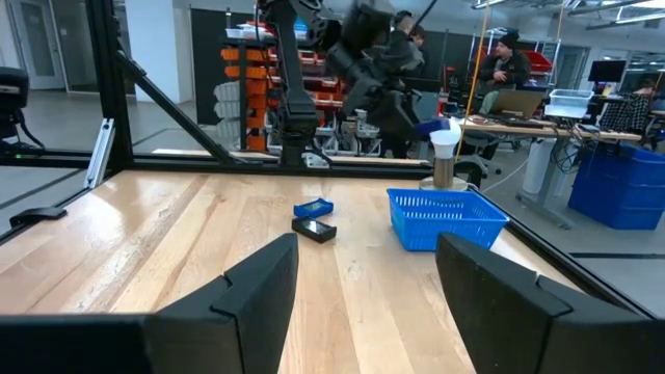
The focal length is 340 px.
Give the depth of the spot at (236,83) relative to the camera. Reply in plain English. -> Somewhere near 2.91 metres.
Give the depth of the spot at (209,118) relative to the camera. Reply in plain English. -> Somewhere near 3.98 metres.
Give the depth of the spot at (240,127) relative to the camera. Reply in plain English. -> Somewhere near 2.98 metres.
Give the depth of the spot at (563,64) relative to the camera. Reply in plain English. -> Somewhere near 4.38 metres.
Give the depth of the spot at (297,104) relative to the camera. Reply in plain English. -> Somewhere near 0.71 metres.
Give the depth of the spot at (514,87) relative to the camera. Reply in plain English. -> Somewhere near 2.77 metres.
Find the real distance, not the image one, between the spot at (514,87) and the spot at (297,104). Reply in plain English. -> They're about 2.68 metres apart.
